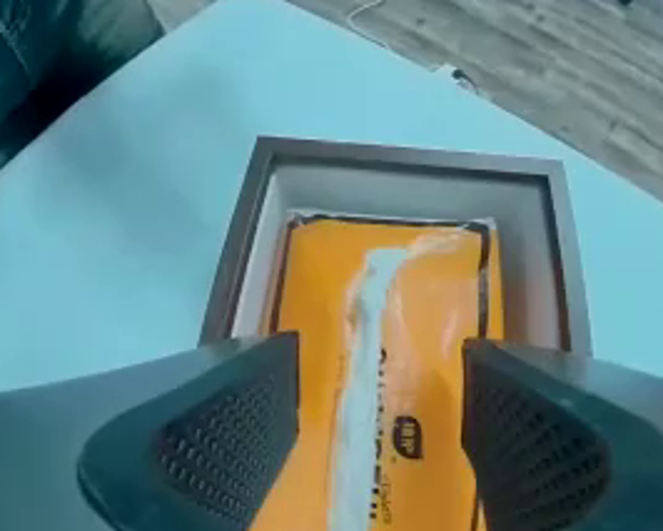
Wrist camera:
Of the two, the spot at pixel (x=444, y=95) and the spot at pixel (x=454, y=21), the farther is the spot at pixel (x=454, y=21).
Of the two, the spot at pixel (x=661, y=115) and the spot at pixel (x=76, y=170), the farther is the spot at pixel (x=661, y=115).
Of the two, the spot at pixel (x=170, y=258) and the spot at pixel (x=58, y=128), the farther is the spot at pixel (x=58, y=128).
